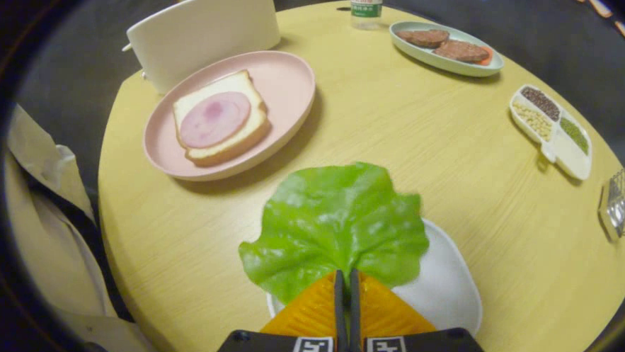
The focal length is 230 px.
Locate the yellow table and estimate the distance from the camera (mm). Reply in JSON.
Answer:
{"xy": [387, 126], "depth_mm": 232}

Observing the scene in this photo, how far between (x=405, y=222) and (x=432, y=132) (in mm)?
132

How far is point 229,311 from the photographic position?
152 millimetres

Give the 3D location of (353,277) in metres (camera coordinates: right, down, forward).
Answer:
(0.022, 0.068, 0.122)

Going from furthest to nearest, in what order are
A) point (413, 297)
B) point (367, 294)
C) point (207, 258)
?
1. point (207, 258)
2. point (413, 297)
3. point (367, 294)

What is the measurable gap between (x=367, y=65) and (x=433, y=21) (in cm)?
44.1

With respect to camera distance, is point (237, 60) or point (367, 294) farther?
point (237, 60)

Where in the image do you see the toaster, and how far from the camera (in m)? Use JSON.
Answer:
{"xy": [203, 35], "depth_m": 0.238}

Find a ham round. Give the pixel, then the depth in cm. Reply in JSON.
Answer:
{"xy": [214, 119], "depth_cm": 21.9}

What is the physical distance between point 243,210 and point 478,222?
214 millimetres

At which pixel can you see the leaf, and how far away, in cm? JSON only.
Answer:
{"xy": [337, 228], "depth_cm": 15.7}

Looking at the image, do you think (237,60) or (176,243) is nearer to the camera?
(176,243)

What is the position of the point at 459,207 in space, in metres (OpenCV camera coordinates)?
(0.131, 0.032, 0.176)

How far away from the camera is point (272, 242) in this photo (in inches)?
6.41

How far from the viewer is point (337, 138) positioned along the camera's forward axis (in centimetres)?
22.9

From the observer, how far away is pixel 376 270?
0.138 m

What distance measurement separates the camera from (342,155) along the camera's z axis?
21.8 centimetres

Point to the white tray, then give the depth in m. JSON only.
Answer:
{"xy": [451, 281], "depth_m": 0.134}

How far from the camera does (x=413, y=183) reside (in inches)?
7.68

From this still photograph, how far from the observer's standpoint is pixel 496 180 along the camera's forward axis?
7.21 inches

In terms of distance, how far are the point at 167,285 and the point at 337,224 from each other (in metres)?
0.181

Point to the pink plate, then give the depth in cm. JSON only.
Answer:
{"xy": [289, 91], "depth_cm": 25.1}

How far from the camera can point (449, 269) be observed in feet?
0.455
